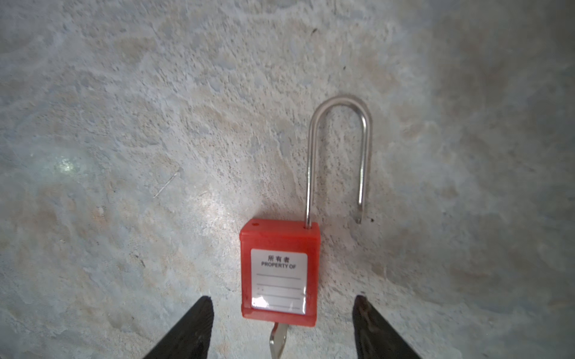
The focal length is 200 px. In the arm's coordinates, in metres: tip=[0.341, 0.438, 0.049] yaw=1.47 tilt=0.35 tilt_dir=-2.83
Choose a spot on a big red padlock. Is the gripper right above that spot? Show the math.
Big red padlock: pixel (280, 244)
Spot straight below the gripper: (276, 301)
Gap right in the image ≈ 0.002 m
Gap up in the image ≈ 0.027 m
Image right, in the arm's axes = (cos(yaw), sin(yaw)) = (cos(1.47), sin(1.47)) = (0.101, 0.995)
Image up, in the arm's axes = (-sin(yaw), cos(yaw)) = (-0.995, 0.101)
Move = gap right × image right + gap up × image up = 0.002 × (0.101, 0.995) + 0.027 × (-0.995, 0.101) = (-0.027, 0.005) m
Target = tip + move = (0.341, 0.438) + (-0.027, 0.005) = (0.314, 0.443) m
Distance to move = √((-0.027)² + 0.005²) = 0.027 m
Lined up (within 0.02 m)? 0.027 ≥ 0.02, so no
